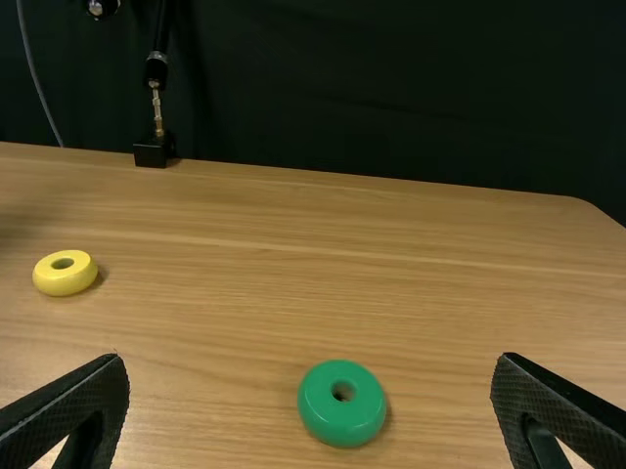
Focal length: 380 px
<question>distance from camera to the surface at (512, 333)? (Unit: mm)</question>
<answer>334</answer>
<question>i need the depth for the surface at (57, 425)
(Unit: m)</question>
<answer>0.071</answer>
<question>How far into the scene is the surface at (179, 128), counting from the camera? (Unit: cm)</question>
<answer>69.7</answer>
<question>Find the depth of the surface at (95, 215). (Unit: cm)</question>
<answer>44.0</answer>
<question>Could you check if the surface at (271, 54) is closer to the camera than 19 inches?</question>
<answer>No</answer>
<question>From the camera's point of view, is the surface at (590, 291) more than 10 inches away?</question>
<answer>Yes</answer>
